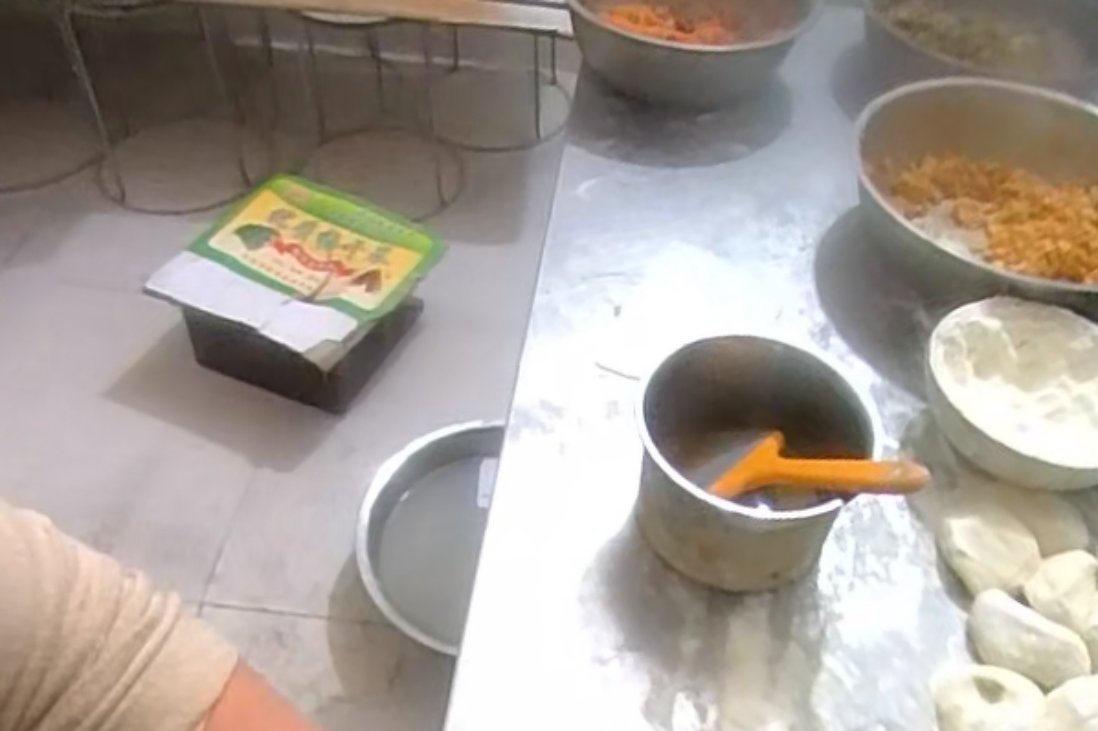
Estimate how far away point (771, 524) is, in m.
0.544
